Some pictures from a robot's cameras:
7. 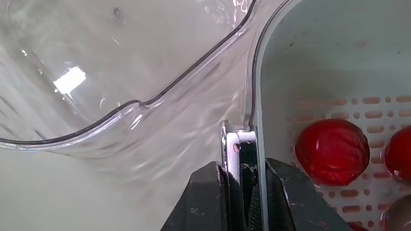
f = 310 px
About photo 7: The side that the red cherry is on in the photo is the right.
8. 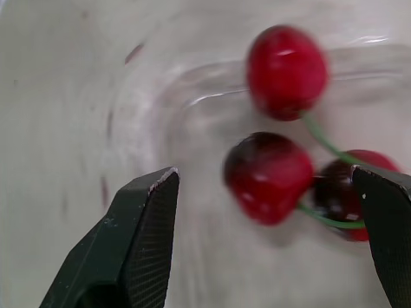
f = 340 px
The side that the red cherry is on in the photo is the right.
